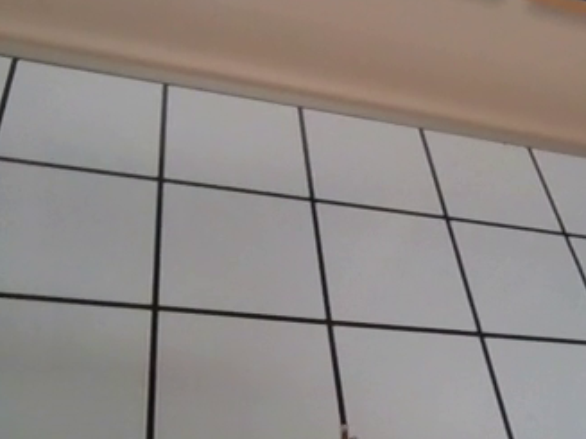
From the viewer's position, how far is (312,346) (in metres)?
0.397

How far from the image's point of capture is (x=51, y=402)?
33.6 cm

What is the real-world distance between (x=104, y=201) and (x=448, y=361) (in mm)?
227

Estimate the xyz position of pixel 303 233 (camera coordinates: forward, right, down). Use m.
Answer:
(0.456, 0.007, 0.010)

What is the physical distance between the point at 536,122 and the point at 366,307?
0.978 feet

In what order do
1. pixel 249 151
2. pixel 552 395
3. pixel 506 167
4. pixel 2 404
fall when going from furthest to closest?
pixel 506 167
pixel 249 151
pixel 552 395
pixel 2 404

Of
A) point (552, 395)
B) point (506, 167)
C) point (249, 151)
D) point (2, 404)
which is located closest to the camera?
point (2, 404)

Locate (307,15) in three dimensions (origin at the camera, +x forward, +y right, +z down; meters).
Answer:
(0.544, 0.012, -0.151)

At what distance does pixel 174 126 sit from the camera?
1.628 ft

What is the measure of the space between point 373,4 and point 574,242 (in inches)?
9.18

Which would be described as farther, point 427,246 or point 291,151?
point 291,151

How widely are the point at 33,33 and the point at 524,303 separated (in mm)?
393

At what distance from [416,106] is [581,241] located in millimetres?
176

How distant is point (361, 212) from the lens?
0.484 m

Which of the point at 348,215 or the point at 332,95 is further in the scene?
the point at 332,95

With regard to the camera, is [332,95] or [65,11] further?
[332,95]

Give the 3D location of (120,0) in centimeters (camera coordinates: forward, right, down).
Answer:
(52.5, -12.1, -15.3)

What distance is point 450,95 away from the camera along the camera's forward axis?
0.604 m

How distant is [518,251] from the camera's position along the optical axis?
49.9cm

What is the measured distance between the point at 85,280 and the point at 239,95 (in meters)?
0.206

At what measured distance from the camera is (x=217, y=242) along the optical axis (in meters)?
0.433

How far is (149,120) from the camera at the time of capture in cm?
49.3

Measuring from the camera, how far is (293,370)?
0.383 m
